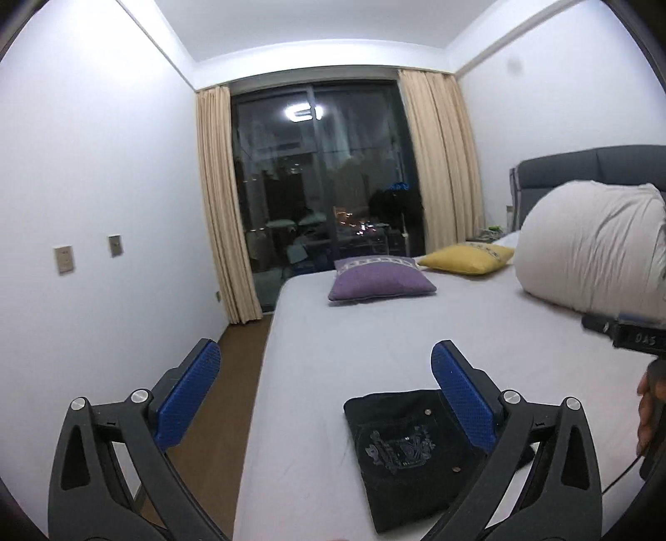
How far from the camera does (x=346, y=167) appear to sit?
2.851 meters

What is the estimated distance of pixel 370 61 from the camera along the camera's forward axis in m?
2.116

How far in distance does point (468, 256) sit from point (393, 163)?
2218 millimetres

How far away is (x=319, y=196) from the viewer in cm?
290.6

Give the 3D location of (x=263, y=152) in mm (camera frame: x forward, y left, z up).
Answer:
(2651, 725, 1367)

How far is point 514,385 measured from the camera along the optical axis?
0.341 meters

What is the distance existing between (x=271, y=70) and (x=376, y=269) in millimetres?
2427

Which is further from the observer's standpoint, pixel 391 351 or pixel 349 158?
pixel 349 158

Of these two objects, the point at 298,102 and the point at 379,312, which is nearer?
the point at 379,312

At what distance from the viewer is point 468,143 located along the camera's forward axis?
258.0cm

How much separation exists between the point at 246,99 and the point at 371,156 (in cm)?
164.2

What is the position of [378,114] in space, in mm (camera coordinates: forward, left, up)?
(2688, -632, 1943)

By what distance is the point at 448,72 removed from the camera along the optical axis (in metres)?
2.246

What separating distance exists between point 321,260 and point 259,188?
1124 millimetres

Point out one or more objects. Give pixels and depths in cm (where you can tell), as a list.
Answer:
- purple cushion [379,283]: 95.3 cm
- large white pillow [591,258]
- yellow cushion [466,258]: 107.6 cm
- white bed [375,333]: 68.0 cm
- black pants [406,454]: 26.7 cm
- dark headboard [583,167]

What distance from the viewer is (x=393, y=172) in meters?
2.933

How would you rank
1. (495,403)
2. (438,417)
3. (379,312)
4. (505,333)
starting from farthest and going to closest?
(379,312) → (505,333) → (438,417) → (495,403)

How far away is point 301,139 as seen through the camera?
105.55 inches
